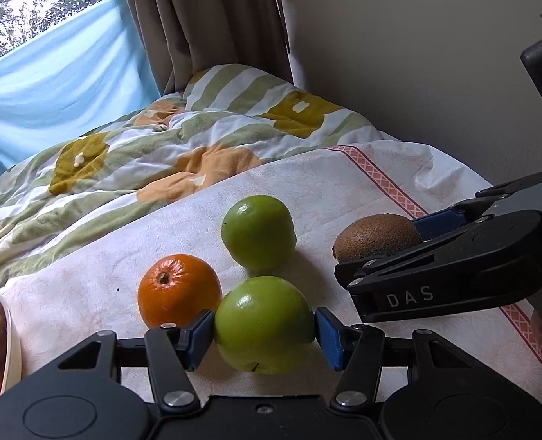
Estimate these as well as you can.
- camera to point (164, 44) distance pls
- 969 mm.
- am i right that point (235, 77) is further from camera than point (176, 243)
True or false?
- True.
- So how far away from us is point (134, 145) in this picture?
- 715 mm.
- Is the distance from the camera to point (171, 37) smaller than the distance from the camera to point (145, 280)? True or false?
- False.
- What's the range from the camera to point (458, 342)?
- 155 mm.
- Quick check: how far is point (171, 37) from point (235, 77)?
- 321 mm.
